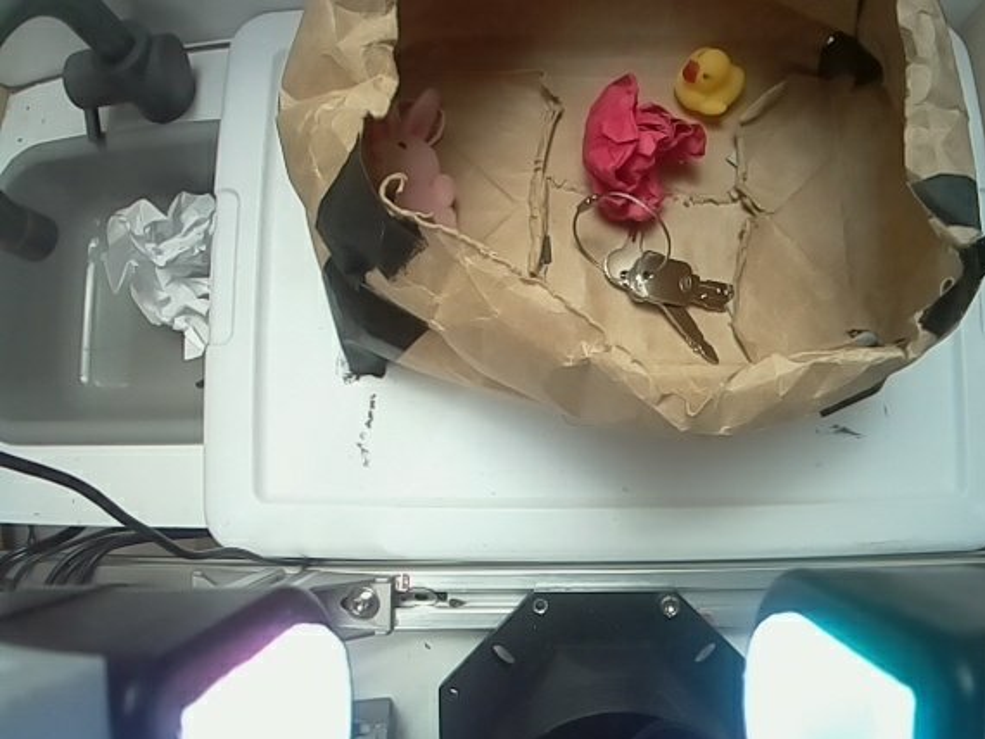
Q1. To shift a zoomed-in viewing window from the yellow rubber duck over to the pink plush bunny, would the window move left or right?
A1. left

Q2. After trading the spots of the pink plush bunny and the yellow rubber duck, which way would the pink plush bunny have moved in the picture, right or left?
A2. right

